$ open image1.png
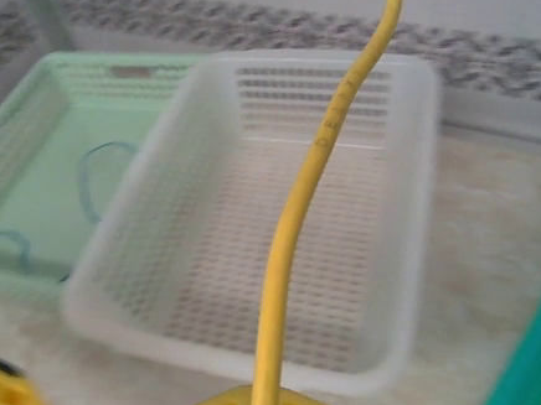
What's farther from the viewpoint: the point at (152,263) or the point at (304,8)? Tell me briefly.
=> The point at (304,8) is more distant.
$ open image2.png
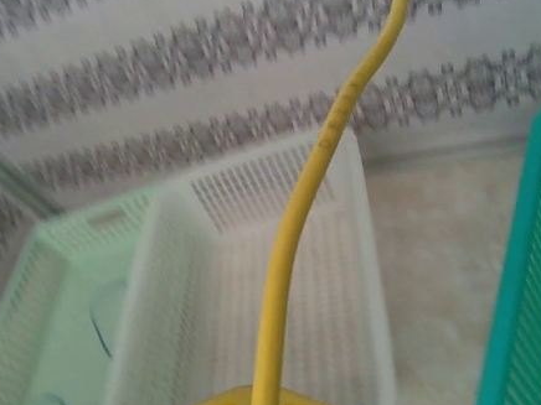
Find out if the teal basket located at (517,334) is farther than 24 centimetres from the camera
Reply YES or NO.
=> YES
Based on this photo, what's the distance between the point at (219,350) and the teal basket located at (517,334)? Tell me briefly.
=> It's about 31.4 centimetres.
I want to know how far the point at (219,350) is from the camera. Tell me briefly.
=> Looks like 53.9 centimetres.
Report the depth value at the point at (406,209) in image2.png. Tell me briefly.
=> Somewhere near 56.0 centimetres.
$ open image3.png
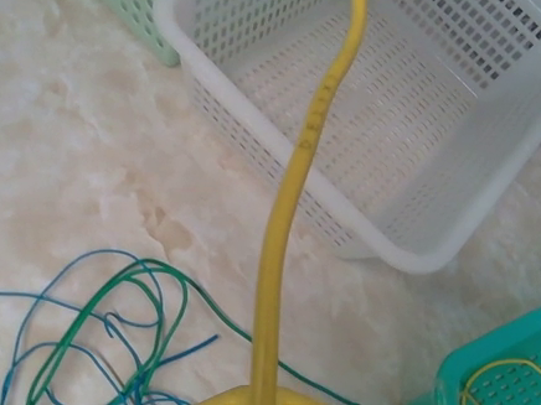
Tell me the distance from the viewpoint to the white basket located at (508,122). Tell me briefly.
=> The depth is 45.0 centimetres.
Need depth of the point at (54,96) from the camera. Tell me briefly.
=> I'd say 38.3 centimetres.
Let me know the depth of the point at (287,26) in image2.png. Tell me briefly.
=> That's 53.2 centimetres.
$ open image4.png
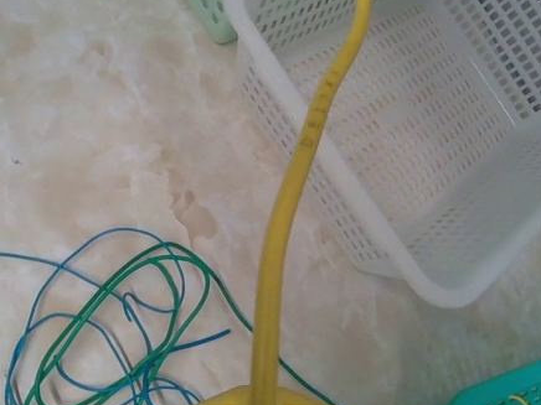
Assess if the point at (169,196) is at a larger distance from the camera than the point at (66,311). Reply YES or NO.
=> YES
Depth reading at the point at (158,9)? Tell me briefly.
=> About 40.3 centimetres from the camera.
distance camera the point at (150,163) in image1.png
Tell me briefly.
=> I'd say 46.1 centimetres.
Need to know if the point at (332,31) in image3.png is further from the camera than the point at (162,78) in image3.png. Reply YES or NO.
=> YES
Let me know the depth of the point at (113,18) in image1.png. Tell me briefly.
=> The point at (113,18) in image1.png sits about 74.4 centimetres away.
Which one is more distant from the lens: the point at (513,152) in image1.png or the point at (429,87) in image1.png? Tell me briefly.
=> Probably the point at (513,152) in image1.png.
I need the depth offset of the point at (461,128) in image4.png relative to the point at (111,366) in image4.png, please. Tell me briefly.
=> About 19.3 centimetres further away.
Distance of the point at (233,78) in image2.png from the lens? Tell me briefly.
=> Close to 60.1 centimetres.
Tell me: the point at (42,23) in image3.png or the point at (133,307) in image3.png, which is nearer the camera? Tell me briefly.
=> The closer one is the point at (133,307) in image3.png.
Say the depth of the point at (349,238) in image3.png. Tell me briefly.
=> About 34.7 centimetres from the camera.
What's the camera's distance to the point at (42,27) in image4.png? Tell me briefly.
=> Close to 35.8 centimetres.
